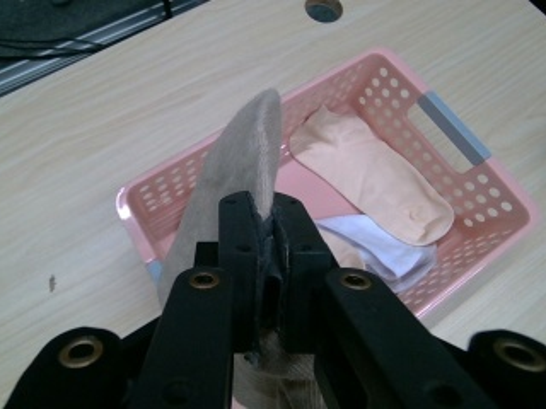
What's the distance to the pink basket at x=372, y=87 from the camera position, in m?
0.382

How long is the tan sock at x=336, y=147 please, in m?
0.179

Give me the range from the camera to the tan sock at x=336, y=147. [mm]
402

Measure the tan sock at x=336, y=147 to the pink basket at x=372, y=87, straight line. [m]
0.070

